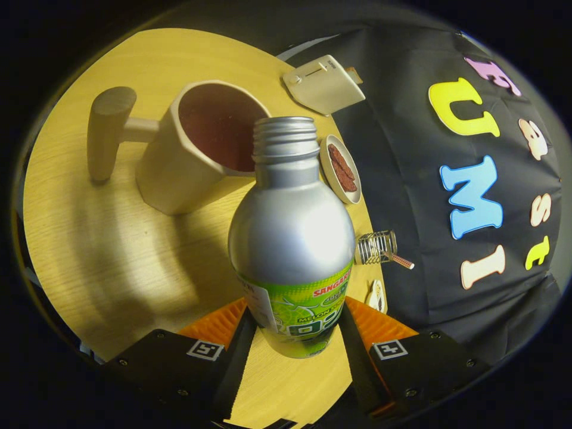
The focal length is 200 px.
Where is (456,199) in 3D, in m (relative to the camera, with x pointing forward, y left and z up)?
(0.524, -0.633, 0.076)

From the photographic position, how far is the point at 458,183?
508mm

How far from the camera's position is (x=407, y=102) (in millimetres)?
539

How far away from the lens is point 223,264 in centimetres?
20.6

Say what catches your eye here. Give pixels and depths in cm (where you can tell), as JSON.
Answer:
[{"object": "cup", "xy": [200, 149]}, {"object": "wooden table", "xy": [93, 238]}, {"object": "bottle", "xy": [291, 238], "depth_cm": 7.3}]

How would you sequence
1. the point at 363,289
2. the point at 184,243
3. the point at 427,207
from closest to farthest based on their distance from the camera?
the point at 184,243 < the point at 363,289 < the point at 427,207

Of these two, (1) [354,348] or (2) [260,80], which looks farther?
(2) [260,80]

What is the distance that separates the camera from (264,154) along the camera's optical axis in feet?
0.242

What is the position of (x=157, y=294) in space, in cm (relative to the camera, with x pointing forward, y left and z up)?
(14.2, 12.5, -8.4)

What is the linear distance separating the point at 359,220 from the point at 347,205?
7.8cm

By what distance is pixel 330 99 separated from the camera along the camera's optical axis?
1.442ft

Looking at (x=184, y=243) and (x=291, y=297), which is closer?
(x=291, y=297)

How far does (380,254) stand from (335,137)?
1.275 ft

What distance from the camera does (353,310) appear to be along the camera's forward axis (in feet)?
0.366

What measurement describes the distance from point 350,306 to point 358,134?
77.2 centimetres

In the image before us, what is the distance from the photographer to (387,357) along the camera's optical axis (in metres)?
0.054

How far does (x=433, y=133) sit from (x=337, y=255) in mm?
792

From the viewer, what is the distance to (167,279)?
0.155 metres
